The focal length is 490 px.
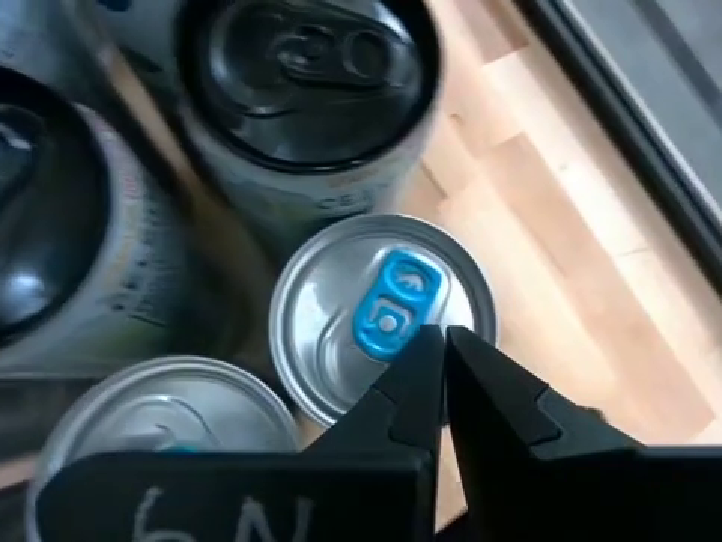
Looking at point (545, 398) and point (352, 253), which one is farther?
point (352, 253)

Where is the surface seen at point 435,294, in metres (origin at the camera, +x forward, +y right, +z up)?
(0.109, 0.017, -0.005)

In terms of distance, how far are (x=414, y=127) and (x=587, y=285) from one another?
24.6 cm

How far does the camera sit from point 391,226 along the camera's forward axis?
11.3 centimetres

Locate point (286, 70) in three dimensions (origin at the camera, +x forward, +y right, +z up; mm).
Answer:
(97, -14, 39)

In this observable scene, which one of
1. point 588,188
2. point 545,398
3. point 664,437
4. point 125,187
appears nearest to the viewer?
point 545,398

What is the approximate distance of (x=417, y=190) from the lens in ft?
1.00

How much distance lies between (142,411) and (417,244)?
0.218ft

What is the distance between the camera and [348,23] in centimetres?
10.0

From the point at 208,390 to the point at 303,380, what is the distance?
0.062ft

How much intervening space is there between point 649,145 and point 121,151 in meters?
0.33

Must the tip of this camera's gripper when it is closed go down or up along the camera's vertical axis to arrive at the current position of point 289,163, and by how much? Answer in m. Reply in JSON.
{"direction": "up", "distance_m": 0.038}

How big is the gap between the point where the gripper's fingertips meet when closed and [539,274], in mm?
212

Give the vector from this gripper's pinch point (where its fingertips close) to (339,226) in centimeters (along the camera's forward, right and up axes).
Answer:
(0.4, -2.5, 2.8)

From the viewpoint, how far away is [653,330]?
297 millimetres

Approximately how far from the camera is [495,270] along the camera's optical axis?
0.973ft

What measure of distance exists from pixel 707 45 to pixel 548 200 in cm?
160.3

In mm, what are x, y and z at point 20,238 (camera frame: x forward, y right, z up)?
(86, -57, 5)

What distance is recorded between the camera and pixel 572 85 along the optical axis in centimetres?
33.0

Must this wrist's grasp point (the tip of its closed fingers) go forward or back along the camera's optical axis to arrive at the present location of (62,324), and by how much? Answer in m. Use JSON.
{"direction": "back", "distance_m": 0.022}

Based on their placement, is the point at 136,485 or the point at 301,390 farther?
the point at 301,390

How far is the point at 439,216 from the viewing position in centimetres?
30.1

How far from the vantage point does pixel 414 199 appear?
0.994 ft

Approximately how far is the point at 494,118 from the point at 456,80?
36 millimetres

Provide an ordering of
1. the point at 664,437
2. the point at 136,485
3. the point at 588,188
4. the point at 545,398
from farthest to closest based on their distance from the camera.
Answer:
the point at 588,188, the point at 664,437, the point at 545,398, the point at 136,485

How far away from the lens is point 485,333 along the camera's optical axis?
0.364ft

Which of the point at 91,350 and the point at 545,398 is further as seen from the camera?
the point at 91,350
